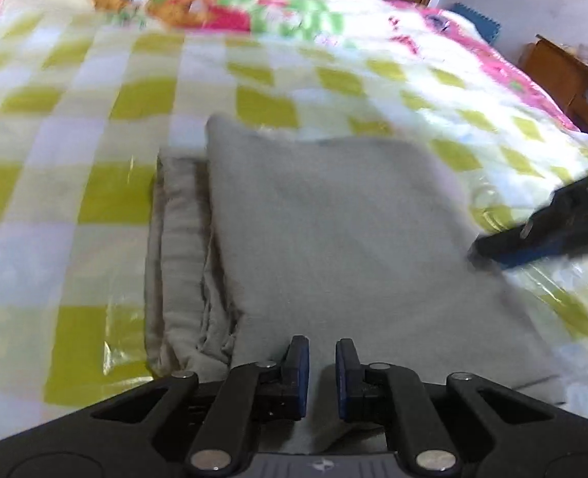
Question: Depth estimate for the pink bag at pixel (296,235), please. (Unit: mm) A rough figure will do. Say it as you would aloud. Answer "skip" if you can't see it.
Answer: skip

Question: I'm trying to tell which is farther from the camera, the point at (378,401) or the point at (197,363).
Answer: the point at (197,363)

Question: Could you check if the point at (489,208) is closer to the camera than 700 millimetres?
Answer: yes

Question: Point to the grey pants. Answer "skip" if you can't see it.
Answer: (340,234)

